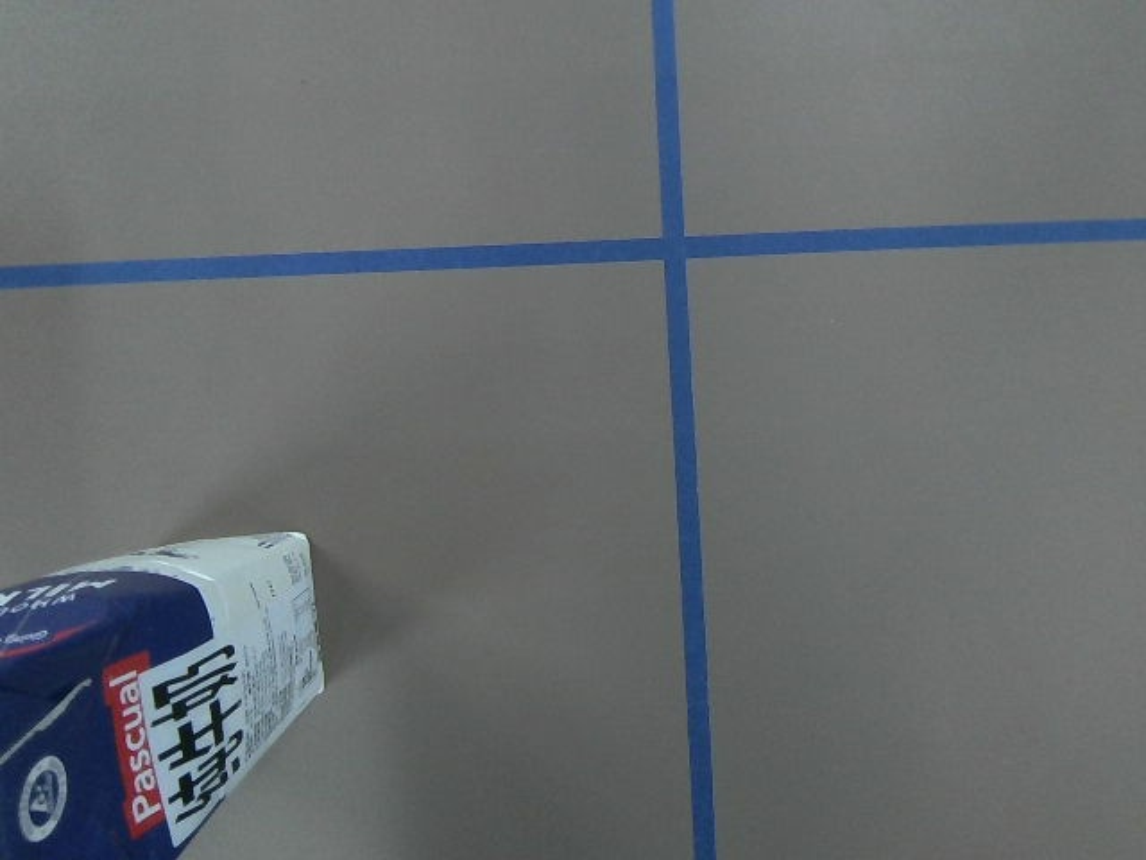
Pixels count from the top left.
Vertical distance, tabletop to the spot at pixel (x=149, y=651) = 14.1 cm
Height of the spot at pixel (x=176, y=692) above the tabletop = 13.3 cm
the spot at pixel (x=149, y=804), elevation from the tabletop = 15.0 cm
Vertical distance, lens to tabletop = 37.7 cm
